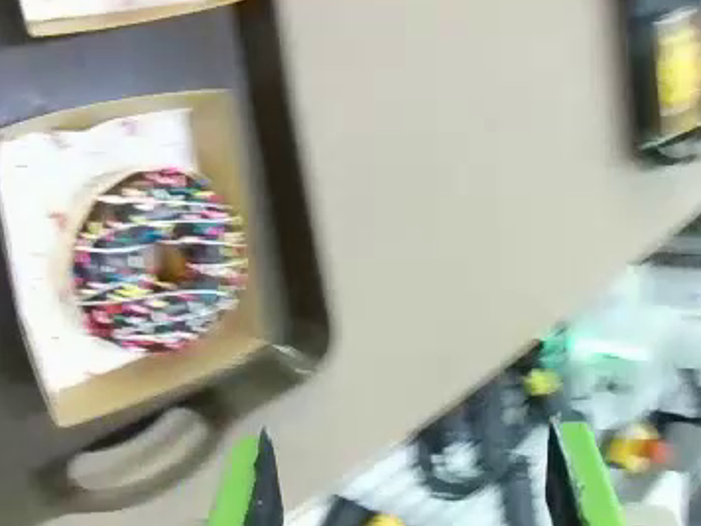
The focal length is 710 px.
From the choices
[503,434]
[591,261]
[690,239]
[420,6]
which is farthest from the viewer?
[690,239]

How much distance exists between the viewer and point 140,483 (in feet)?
1.22

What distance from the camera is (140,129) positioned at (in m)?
0.37

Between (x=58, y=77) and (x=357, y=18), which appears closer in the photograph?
(x=58, y=77)

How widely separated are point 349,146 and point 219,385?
181 mm

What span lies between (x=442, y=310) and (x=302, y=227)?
0.590 feet

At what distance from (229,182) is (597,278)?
0.48 metres

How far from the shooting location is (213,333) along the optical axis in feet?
1.33

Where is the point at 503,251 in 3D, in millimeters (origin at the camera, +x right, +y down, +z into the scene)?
(133, -10, 615)

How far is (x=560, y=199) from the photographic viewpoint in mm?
671

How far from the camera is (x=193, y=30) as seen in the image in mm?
386

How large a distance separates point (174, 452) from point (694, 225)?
2510 millimetres

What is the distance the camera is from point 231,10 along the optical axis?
40.0cm

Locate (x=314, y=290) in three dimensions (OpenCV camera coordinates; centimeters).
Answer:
(-2.3, 1.7, 44.1)

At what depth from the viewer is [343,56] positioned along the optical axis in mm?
469

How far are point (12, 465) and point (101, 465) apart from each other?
0.171 ft

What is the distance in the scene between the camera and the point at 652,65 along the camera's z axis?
734mm

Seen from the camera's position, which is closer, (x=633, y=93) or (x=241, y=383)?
(x=241, y=383)

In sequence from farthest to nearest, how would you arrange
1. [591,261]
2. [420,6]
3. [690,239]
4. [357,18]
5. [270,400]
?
[690,239]
[591,261]
[420,6]
[357,18]
[270,400]

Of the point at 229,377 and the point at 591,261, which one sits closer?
the point at 229,377

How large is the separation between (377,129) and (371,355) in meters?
0.16

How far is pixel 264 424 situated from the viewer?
450 mm

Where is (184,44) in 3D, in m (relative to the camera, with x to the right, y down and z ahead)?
(-0.095, -0.122, 0.382)
